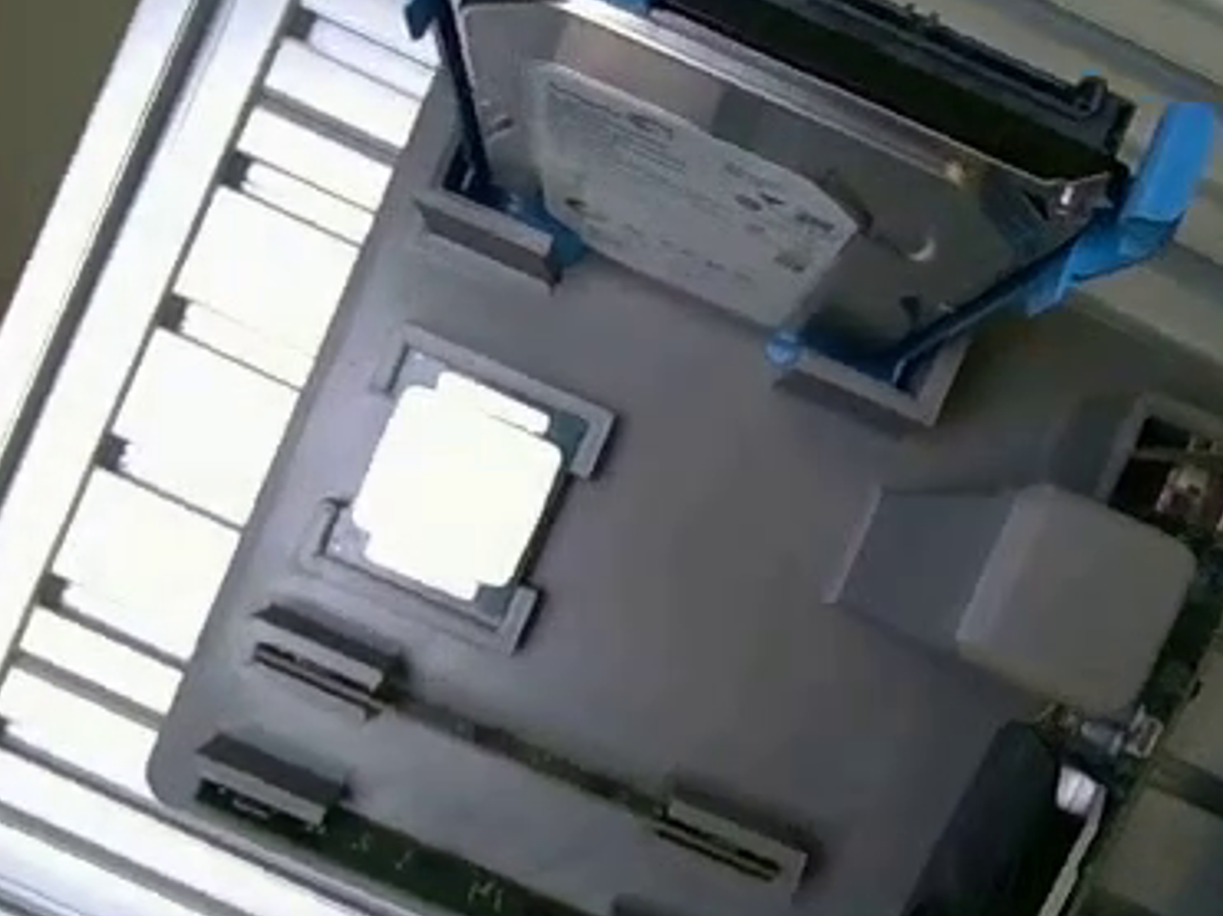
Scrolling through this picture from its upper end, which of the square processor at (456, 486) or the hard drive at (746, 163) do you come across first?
The hard drive.
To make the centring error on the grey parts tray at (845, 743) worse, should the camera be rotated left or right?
Left.
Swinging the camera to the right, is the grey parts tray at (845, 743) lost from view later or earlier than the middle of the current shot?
Later.
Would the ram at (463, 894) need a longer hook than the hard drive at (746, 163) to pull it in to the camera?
Yes.
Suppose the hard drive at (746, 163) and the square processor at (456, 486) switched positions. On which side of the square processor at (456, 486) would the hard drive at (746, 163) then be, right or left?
Left.
